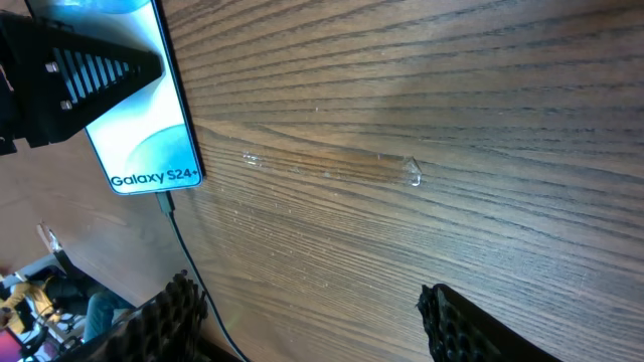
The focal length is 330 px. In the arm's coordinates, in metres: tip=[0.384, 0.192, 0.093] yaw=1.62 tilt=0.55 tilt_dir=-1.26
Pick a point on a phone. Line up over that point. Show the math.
Phone: at (142, 135)
Going straight down, the gripper lands at: (420, 157)
Gap right in the image ≈ -0.219 m
Gap up in the image ≈ -0.032 m (measured parallel to the ground, though from here the point appears above the landing spot)
Image right, in the arm's axes = (cos(yaw), sin(yaw)) = (cos(1.62), sin(1.62)) = (-0.049, 0.999)
Image up, in the arm's axes = (-sin(yaw), cos(yaw)) = (-0.999, -0.049)
Move = gap right × image right + gap up × image up = -0.219 × (-0.049, 0.999) + (-0.032) × (-0.999, -0.049) = (0.043, -0.217) m
New position = tip + move = (0.384, 0.192) + (0.043, -0.217) = (0.427, -0.025) m
Distance to move = √(0.043² + (-0.217)²) = 0.221 m
Already lined up (within 0.02 m)? 0.221 ≥ 0.02, so no
